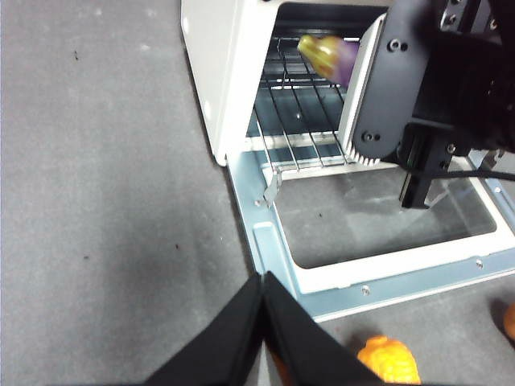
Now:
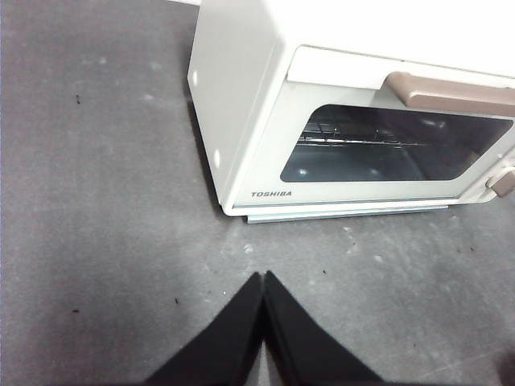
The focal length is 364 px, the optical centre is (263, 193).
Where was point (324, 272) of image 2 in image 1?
[320, 215]
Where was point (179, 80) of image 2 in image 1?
[174, 26]
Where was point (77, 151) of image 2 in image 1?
[78, 109]
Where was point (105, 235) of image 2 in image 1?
[109, 188]
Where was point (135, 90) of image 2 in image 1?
[131, 41]
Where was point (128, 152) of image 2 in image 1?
[127, 106]
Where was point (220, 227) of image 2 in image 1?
[217, 177]
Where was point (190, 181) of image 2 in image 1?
[188, 132]
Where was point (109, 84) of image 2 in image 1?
[105, 36]
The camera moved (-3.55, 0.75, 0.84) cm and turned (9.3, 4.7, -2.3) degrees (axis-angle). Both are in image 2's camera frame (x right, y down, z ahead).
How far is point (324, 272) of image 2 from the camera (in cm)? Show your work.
Match in image 1: (320, 215)
Lens distortion: small
Corrected for the turn = (320, 215) rotated by (-9.3, -4.7, 2.3) degrees = (289, 277)
Disparity in x = 289 - 324 = -35 px
Pixels from centre = 289 - 263 = 26 px
Depth = (focal length * move right - pixels from centre * move ahead) / disparity = (364 * (-3.55) - 26 * 0.84) / (-35) = (-1292.2 - 21.84) / (-35) = -1314.04 / (-35) = 37.5 cm
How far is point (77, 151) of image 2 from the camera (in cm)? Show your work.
Match in image 1: (78, 109)
Lens distortion: small
Corrected for the turn = (78, 109) rotated by (-9.3, -4.7, 2.3) degrees = (47, 159)
Disparity in x = 47 - 77 = -30 px
Pixels from centre = 47 - 263 = -216 px
Depth = (focal length * move right - pixels from centre * move ahead) / disparity = (364 * (-3.55) - (-216) * 0.84) / (-30) = (-1292.2 - (-181.44)) / (-30) = -1110.76 / (-30) = 37.0 cm
